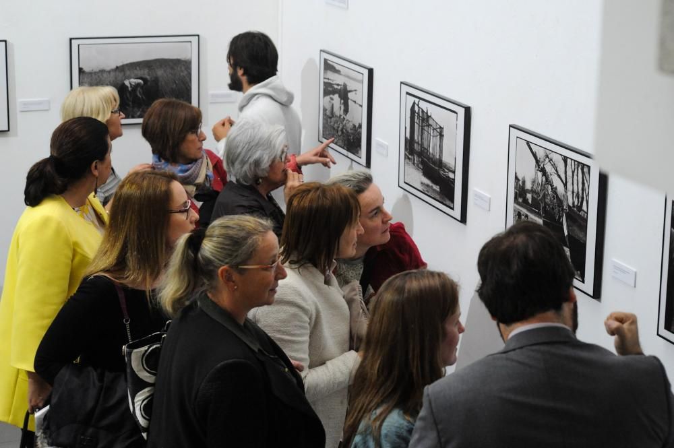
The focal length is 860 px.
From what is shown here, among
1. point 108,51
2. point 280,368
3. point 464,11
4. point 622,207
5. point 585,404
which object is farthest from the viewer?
point 108,51

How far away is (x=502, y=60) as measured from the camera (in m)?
5.30

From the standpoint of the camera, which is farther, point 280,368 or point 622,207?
point 622,207

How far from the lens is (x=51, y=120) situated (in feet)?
29.6

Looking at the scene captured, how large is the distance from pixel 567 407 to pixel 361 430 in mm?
831

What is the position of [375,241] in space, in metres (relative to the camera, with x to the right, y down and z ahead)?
(0.21, 0.09, 4.65)

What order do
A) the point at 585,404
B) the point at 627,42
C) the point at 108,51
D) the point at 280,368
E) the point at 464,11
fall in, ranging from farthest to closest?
the point at 108,51 > the point at 464,11 > the point at 280,368 > the point at 585,404 > the point at 627,42

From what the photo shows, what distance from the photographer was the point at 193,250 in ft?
10.4

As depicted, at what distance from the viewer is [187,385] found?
2.82 metres

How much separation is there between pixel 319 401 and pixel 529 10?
2.58m

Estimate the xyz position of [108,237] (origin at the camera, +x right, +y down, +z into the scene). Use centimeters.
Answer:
(-100, 6, 377)

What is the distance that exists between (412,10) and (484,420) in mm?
4649

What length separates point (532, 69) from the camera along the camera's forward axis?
4.99 meters

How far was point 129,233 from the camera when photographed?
3727 millimetres

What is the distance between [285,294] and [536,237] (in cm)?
151

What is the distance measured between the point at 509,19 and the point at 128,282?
2899 millimetres

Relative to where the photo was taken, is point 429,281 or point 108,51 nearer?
point 429,281

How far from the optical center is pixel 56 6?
8.77 m

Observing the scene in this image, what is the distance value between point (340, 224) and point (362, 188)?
2.95 ft

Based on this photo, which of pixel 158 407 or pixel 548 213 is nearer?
pixel 158 407

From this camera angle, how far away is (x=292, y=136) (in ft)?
25.1

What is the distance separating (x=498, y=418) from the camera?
2.29 metres

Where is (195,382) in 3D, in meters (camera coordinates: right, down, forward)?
(-0.46, 0.52, 2.80)
